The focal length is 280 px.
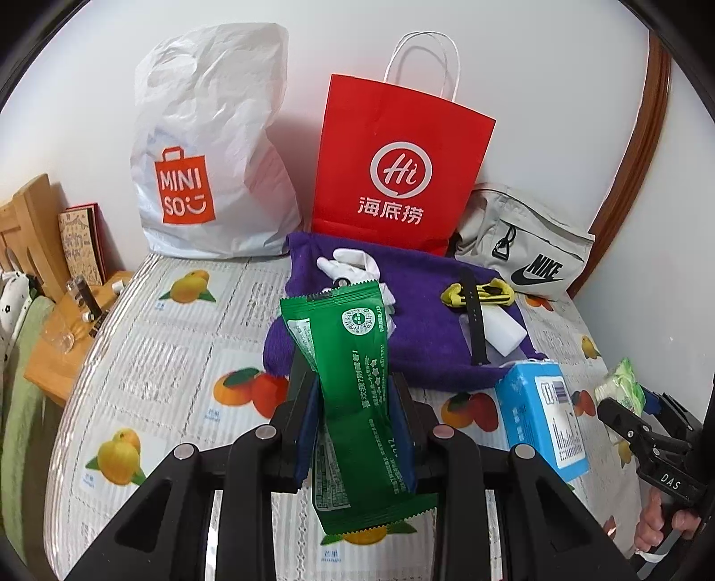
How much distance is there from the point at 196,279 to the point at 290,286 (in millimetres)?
147

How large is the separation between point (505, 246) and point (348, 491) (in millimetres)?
460

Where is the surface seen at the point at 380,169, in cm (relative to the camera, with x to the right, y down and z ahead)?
(3.7, -19.1, 33.5)

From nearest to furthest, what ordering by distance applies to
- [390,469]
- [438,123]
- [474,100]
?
[390,469] < [438,123] < [474,100]

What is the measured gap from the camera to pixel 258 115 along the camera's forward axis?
0.225 metres

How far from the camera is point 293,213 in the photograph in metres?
0.388

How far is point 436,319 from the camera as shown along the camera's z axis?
373 mm

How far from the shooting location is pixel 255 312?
1.067ft

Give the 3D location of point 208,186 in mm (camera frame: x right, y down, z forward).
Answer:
(-164, -141, 257)

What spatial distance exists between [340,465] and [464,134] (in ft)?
1.271

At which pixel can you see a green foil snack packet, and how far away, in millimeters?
[353,402], 108 millimeters

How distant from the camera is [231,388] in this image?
10.00 inches

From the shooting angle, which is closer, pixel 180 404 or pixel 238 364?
pixel 180 404

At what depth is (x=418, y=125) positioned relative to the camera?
287 mm

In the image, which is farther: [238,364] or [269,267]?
[269,267]

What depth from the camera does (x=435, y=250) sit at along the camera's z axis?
432 millimetres

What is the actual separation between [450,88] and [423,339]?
421mm

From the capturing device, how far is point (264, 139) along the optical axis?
10.15 inches
